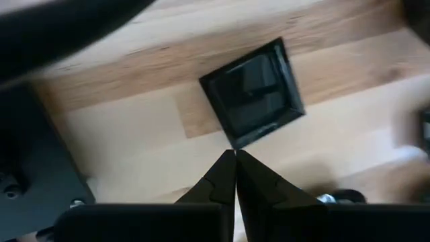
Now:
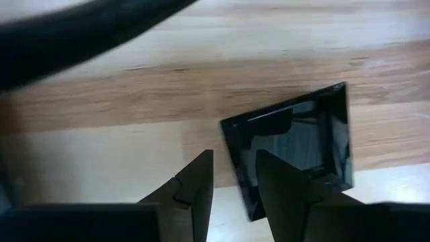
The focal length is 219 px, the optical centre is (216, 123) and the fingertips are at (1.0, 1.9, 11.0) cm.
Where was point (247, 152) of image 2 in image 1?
[225, 102]
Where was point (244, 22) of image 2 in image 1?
[205, 6]
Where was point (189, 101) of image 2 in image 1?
[175, 70]
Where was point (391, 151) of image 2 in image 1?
[334, 85]
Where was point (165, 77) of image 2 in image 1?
[155, 56]
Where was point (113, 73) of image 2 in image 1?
[118, 59]
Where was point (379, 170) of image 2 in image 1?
[328, 101]
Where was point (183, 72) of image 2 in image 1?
[167, 49]
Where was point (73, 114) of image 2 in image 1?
[95, 93]
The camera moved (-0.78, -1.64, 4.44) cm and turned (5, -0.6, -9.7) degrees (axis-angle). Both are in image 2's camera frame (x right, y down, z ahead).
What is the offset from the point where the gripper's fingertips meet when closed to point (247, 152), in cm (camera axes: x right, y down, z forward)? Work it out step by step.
Same point in image 1: (225, 102)
Lens distortion: small
Without the rotation = (225, 102) rotated by (-5, 0.6, 9.7) degrees = (229, 123)
Disparity in y = 123 - 152 = -29 px
Pixels from centre = 123 - 123 = 0 px
Depth = (focal length · move down - pixels from centre · move ahead) / disparity = (219 · (-1.64) - 0 · 4.44) / (-29) = (-359.16 - 0) / (-29) = -359.16 / (-29) = 12.4 cm
Right of the camera = (x - centre x) · depth / focal length = (247 - 216) · 12.4 / 219 = 1.8 cm
Down from the camera = (y - centre y) · depth / focal length = (152 - 123) · 12.4 / 219 = 1.6 cm
From the fingertips = (right, down, depth) - fingertips = (1.8, 1.6, 12.4) - (1.0, 1.9, 11.0) = (0.8, -0.3, 1.4) cm
Would the fingertips close on that exact spot? maybe
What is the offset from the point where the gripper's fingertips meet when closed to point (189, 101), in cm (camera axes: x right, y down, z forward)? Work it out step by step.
Same point in image 1: (175, 70)
Lens distortion: small
Without the rotation = (175, 70) rotated by (-5, 0.6, 9.7) degrees = (186, 84)
Disparity in y = 84 - 101 = -17 px
Pixels from centre = 84 - 123 = -39 px
Depth = (focal length · move down - pixels from centre · move ahead) / disparity = (219 · (-1.64) - (-39) · 4.44) / (-17) = (-359.16 - (-173.16)) / (-17) = -186 / (-17) = 10.9 cm
Right of the camera = (x - centre x) · depth / focal length = (189 - 216) · 10.9 / 219 = -1.3 cm
Down from the camera = (y - centre y) · depth / focal length = (101 - 123) · 10.9 / 219 = -1.1 cm
From the fingertips = (right, down, depth) - fingertips = (-1.3, -1.1, 10.9) - (1.0, 1.9, 11.0) = (-2.3, -3.0, -0.1) cm
Would the fingertips close on that exact spot? no
